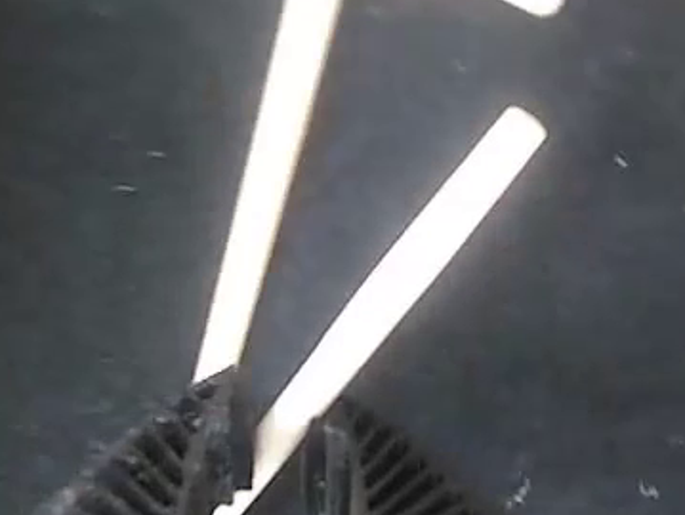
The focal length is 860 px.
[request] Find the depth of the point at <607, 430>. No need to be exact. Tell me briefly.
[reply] That's 155 millimeters.
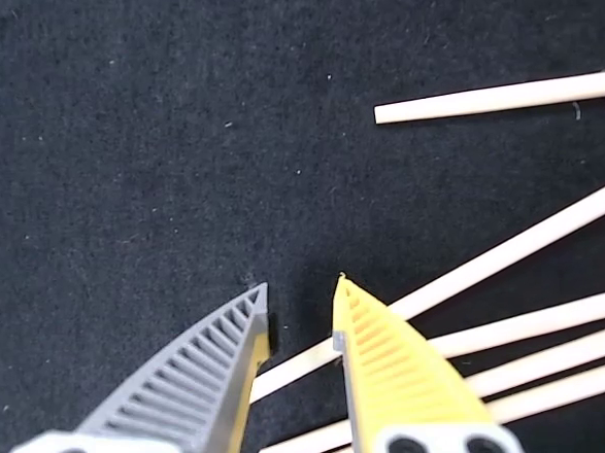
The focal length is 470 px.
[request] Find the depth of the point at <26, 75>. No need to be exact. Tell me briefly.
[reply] That's 146 millimeters.
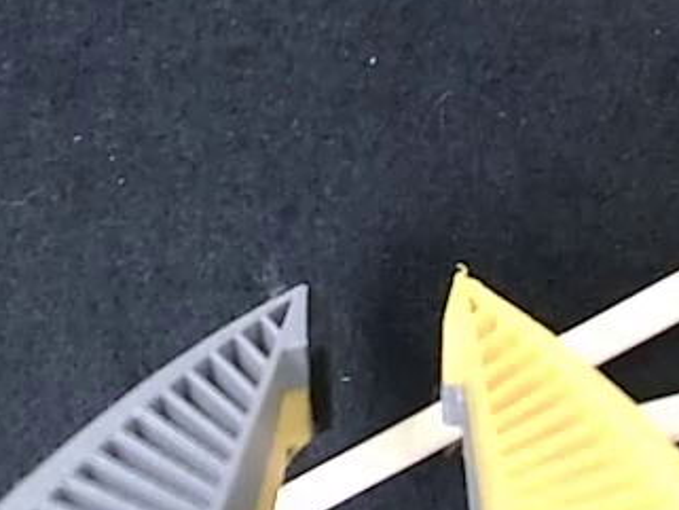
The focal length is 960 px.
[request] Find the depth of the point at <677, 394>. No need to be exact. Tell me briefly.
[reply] That's 127 millimeters.
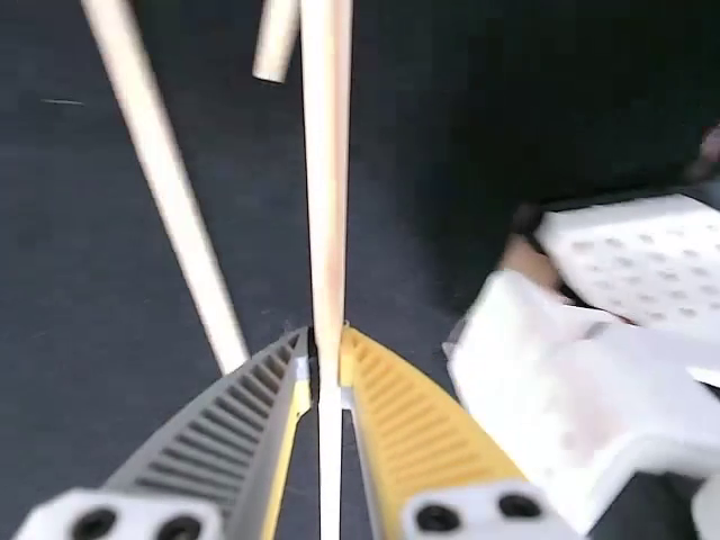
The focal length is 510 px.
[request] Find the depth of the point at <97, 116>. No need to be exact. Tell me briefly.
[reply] That's 163 millimeters.
